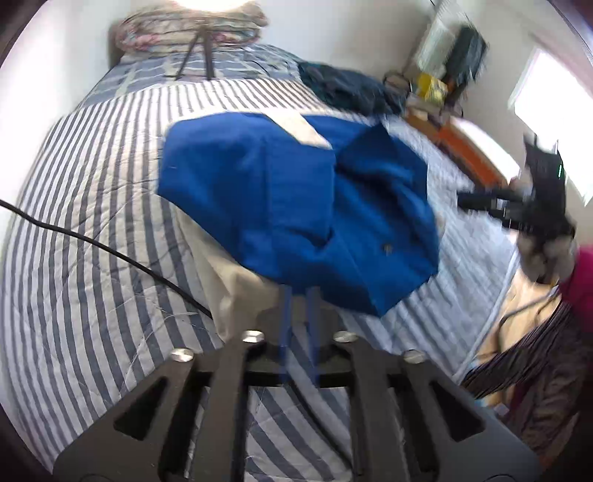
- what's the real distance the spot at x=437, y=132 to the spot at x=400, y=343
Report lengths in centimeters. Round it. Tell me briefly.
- About 198 cm apart.
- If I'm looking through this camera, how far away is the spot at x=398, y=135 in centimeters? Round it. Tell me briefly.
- That's 50 cm.
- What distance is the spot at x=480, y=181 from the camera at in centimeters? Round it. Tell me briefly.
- 130 cm.
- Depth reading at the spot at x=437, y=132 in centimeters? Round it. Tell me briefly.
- 152 cm, roughly.
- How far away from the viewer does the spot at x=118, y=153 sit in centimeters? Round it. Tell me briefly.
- It's 24 cm away.
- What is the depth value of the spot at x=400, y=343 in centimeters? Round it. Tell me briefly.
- 18 cm from the camera.
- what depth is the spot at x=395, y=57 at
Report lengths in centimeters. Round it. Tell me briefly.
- 158 cm or so.
